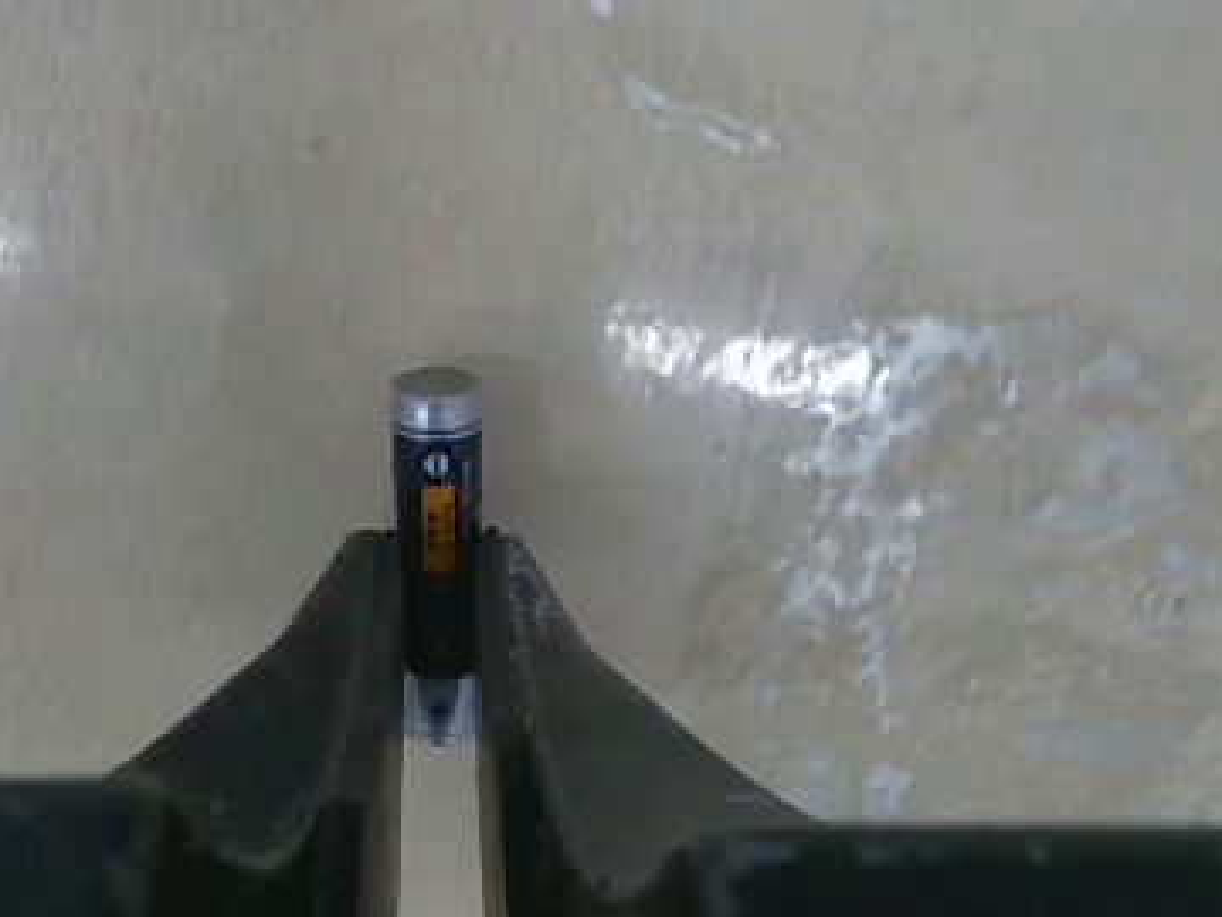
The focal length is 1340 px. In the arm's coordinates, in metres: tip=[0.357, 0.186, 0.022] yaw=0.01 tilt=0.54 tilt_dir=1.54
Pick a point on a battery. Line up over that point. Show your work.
Battery: at (432, 399)
Going straight down, the gripper lands at: (441, 521)
Error right in the picture ~ -0.001 m
Error up in the picture ~ 0.021 m
Picture right, in the arm's axes = (cos(yaw), sin(yaw)) = (cos(0.01), sin(0.01)) = (1.000, 0.010)
Picture up, in the arm's axes = (-sin(yaw), cos(yaw)) = (-0.010, 1.000)
Move = error right * picture right + error up * picture up = -0.001 * (1.000, 0.010) + 0.021 * (-0.010, 1.000) = (-0.001, 0.021) m
New position = tip + move = (0.357, 0.186) + (-0.001, 0.021) = (0.356, 0.207) m
Length of the move = sqrt((-0.001)**2 + 0.021**2) = 0.021 m
Already lined up (within 0.02 m)? 0.021 >= 0.02, so no
